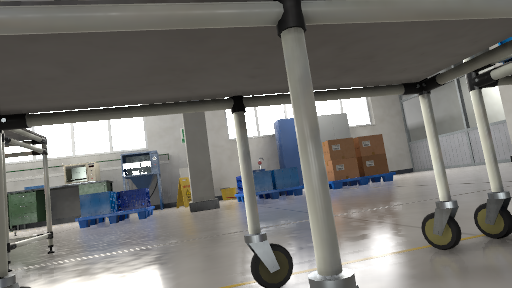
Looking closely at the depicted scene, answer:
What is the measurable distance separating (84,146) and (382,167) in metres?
28.132

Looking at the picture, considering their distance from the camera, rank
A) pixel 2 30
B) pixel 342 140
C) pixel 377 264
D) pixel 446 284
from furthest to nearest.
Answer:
pixel 342 140 → pixel 377 264 → pixel 446 284 → pixel 2 30

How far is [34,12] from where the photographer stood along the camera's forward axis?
0.348 metres

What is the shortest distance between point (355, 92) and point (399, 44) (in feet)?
0.865

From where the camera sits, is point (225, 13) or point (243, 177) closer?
point (225, 13)

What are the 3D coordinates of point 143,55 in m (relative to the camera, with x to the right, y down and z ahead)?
(-0.170, -0.134, 0.518)

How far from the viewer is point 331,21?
430 millimetres

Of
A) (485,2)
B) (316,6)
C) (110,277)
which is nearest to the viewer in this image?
(316,6)

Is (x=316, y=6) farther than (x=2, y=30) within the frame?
Yes

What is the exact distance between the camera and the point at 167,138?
8.413m

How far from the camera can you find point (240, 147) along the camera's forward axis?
0.803 meters

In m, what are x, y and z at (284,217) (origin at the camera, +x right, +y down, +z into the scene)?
(0.193, 0.497, 2.313)

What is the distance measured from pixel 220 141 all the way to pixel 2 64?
8.206 meters

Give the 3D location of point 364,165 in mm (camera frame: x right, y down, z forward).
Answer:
(1832, 363, 5782)

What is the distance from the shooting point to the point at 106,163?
26.382 feet

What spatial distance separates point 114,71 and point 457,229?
879 millimetres

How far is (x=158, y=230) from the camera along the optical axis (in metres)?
2.659

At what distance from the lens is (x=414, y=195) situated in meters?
2.589

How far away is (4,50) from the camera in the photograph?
44.3 centimetres

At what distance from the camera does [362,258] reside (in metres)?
0.942

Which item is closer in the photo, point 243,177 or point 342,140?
point 243,177

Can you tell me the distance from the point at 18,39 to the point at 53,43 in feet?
0.122

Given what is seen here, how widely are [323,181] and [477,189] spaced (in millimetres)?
2487
